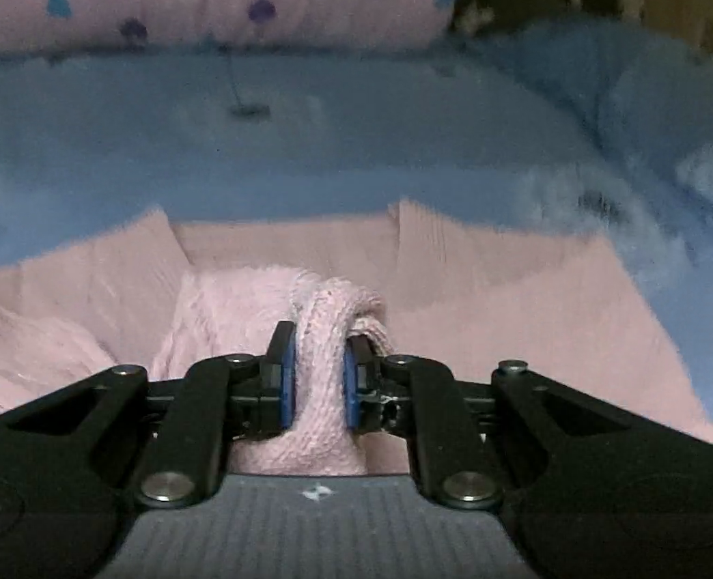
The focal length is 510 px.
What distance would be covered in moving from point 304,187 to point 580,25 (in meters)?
0.686

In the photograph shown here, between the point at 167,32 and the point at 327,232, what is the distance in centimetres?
49.1

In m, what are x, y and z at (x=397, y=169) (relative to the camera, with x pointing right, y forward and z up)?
(0.035, 0.420, 0.100)

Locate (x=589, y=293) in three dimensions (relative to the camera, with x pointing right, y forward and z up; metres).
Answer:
(0.148, 0.301, -0.007)

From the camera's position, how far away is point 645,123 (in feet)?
1.739

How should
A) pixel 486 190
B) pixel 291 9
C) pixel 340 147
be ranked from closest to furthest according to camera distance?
pixel 486 190, pixel 340 147, pixel 291 9

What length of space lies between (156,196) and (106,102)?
23.6cm

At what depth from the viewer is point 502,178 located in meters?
0.437

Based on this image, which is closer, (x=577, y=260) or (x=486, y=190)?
(x=577, y=260)

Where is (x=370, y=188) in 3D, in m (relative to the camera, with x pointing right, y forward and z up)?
(0.011, 0.391, 0.078)

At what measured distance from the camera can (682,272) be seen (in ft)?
1.165

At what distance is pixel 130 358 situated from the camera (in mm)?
234

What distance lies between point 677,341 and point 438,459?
0.300 m

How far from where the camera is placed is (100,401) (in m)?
0.082

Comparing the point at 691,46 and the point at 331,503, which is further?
the point at 691,46

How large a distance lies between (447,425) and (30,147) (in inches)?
18.73

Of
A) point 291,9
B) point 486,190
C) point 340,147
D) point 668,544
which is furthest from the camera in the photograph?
point 291,9

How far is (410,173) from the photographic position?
0.415 metres

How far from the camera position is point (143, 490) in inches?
2.43

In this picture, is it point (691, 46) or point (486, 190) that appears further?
point (691, 46)

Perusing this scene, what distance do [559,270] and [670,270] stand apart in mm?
124

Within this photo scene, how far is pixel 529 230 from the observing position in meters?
0.374

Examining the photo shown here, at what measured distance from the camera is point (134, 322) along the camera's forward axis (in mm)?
252
